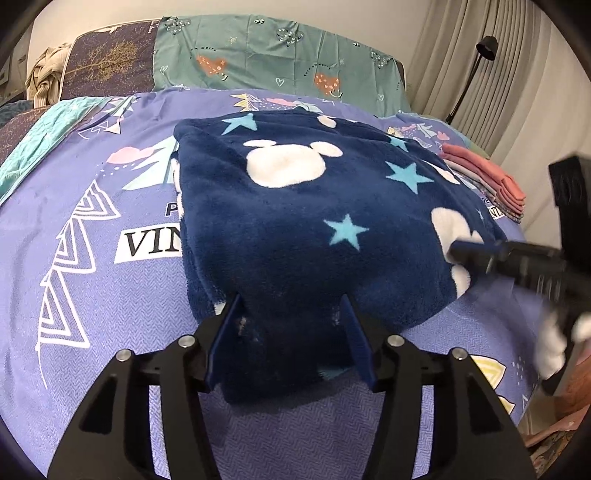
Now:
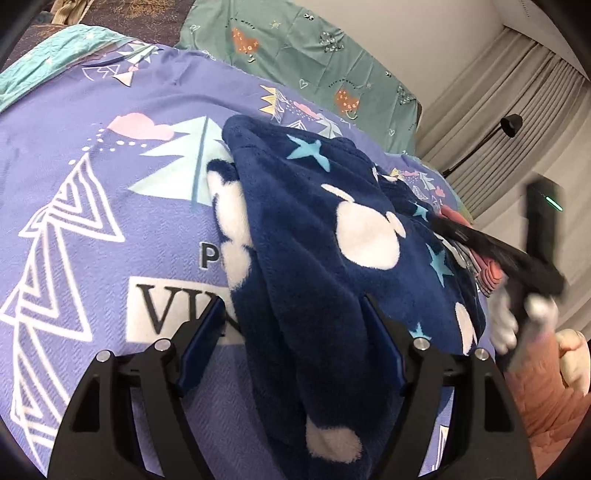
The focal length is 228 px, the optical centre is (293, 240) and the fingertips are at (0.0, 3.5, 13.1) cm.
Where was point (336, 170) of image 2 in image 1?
[267, 128]
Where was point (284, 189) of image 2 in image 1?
[200, 152]
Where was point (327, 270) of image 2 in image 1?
[228, 190]
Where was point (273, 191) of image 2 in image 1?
[190, 155]
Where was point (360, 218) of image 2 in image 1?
[276, 154]
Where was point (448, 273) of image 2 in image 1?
[424, 180]
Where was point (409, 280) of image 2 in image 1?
[340, 186]
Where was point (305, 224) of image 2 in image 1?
[210, 167]
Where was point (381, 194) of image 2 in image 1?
[321, 133]
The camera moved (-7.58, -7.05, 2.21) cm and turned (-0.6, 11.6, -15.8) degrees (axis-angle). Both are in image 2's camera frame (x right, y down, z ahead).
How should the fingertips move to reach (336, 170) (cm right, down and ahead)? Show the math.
In image 1: (267, 128)
Lens distortion: small
With the camera's turn undone = (267, 128) rotated by (0.6, -11.6, 15.8) degrees = (253, 112)
Disparity in x = 253 - 336 = -83 px
Pixels from centre = 253 - 293 = -40 px
Depth = (focal length * move right - pixels from centre * move ahead) / disparity = (228 * (-7.58) - (-40) * 2.21) / (-83) = (-1728.24 - (-88.4)) / (-83) = -1639.84 / (-83) = 19.8 cm
Right of the camera ~ 3.9 cm
Down from the camera ~ -6.4 cm
From the fingertips = (right, down, depth) - fingertips = (3.9, -6.4, 19.8) - (0.0, 3.5, 13.1) = (3.9, -9.9, 6.7) cm
Between the fingers? no
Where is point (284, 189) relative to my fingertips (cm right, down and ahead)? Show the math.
In image 1: (200, 152)
Lens distortion: too large to triangulate
Depth ~ 13.4 cm
Right of the camera = (x - centre x) * depth / focal length = (284 - 293) * 13.4 / 228 = -0.5 cm
Down from the camera = (y - centre y) * depth / focal length = (189 - 240) * 13.4 / 228 = -3.0 cm
From the fingertips = (right, down, depth) - fingertips = (-0.5, -3.0, 13.4) - (0.0, 3.5, 13.1) = (-0.5, -6.5, 0.3) cm
Between the fingers? no
